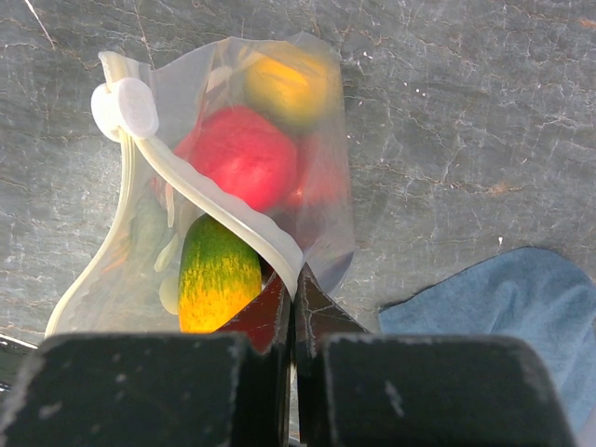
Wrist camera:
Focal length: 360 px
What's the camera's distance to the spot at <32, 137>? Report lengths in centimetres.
About 32.8 centimetres.
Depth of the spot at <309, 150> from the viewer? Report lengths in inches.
13.2 inches or so.
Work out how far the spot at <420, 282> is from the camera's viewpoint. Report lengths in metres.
The depth is 0.398 metres.
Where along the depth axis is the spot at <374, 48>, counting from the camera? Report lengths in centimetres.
The camera is 33.1 centimetres from the spot at <374, 48>.
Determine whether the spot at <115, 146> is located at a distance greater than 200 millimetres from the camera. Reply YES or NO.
YES.
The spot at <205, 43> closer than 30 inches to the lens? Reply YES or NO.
YES.
